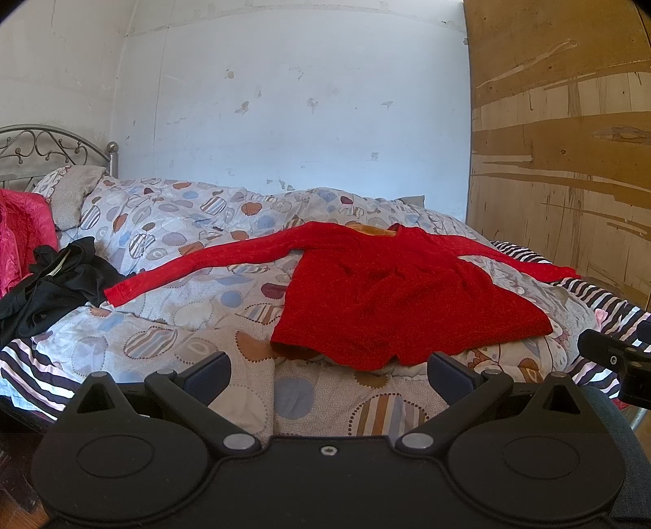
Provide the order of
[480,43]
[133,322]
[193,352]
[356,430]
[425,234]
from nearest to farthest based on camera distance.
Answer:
1. [356,430]
2. [193,352]
3. [133,322]
4. [425,234]
5. [480,43]

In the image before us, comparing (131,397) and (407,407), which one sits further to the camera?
(407,407)

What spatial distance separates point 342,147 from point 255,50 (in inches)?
33.49

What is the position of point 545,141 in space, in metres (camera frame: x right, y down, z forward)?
(0.905, -0.587, 0.940)

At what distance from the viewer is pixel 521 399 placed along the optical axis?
0.080m

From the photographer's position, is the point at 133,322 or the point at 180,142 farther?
the point at 180,142

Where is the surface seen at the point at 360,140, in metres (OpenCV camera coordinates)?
(0.180, -0.815, 1.631)

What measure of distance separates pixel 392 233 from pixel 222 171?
1.307m

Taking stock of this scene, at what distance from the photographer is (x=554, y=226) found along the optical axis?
955mm

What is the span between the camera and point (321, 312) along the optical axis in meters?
0.379

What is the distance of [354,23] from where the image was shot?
1.377m

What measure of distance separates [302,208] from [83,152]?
1.525 m

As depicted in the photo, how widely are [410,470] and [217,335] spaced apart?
0.326 m

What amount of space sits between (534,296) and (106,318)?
27.91 inches

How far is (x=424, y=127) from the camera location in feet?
5.263

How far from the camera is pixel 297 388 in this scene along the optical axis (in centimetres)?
30.2

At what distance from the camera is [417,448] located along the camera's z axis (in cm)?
5.7

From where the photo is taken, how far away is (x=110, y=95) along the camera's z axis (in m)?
1.358

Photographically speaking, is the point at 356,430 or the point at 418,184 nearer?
the point at 356,430

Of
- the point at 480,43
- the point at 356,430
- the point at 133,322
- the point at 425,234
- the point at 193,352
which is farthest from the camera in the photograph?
the point at 480,43

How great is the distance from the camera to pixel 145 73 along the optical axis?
138.6 cm

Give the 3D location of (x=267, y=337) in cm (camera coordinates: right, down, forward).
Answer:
(-7.4, 6.6, 35.0)

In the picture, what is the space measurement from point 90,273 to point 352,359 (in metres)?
0.532
